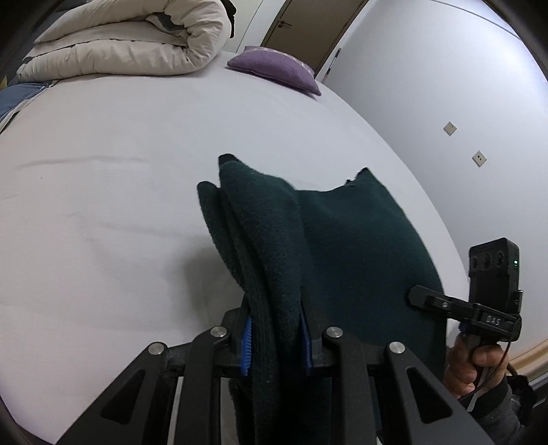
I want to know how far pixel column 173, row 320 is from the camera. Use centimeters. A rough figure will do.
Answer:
Approximately 16 centimeters.
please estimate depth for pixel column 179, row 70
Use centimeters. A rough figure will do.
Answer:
Approximately 42 centimeters.
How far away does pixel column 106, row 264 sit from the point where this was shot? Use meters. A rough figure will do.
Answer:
Approximately 0.16 meters.
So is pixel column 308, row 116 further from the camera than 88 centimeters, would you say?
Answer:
No.
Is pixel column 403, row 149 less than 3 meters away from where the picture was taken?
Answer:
Yes.
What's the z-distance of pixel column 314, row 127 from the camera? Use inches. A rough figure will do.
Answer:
Approximately 21 inches.
